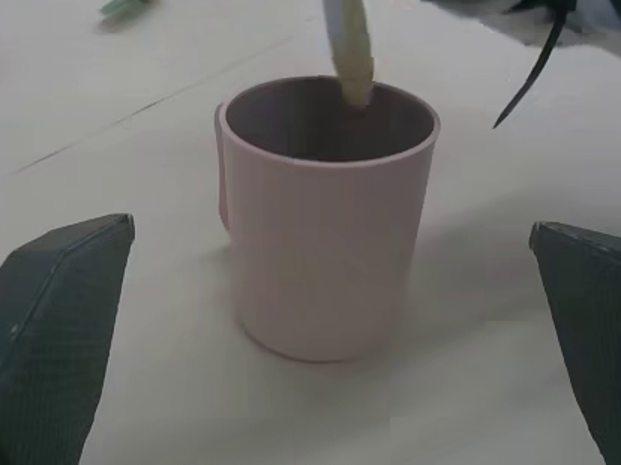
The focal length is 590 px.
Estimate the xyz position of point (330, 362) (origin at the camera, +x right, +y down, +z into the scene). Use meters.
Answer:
(0.008, 0.054, 0.249)

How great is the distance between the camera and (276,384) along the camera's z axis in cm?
24.0

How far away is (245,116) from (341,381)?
11.3cm

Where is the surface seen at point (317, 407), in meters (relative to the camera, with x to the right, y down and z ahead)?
(0.002, 0.068, 0.233)

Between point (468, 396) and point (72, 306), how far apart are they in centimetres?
19.7

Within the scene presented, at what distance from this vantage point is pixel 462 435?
0.734 ft

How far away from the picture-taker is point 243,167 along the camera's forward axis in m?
0.199

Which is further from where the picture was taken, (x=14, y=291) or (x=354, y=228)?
(x=354, y=228)

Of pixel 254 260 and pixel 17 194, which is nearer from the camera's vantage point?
pixel 254 260

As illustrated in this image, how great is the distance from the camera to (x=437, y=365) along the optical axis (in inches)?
9.87

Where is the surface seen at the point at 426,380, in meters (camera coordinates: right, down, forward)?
(0.047, 0.060, 0.244)

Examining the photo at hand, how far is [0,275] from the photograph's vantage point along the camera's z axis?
71mm

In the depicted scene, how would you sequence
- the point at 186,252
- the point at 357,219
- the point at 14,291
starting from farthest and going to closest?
the point at 186,252 → the point at 357,219 → the point at 14,291

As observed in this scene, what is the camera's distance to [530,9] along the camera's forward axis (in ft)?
0.855

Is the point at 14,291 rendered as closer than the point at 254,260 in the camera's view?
Yes

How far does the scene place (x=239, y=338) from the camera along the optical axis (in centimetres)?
25.6

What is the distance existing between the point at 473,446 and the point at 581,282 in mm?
153

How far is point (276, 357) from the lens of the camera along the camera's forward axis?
0.249m

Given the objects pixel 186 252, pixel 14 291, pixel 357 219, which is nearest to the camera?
pixel 14 291

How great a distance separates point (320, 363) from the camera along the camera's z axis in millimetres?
248

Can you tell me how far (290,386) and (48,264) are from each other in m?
0.179

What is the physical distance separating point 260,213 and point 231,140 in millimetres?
27
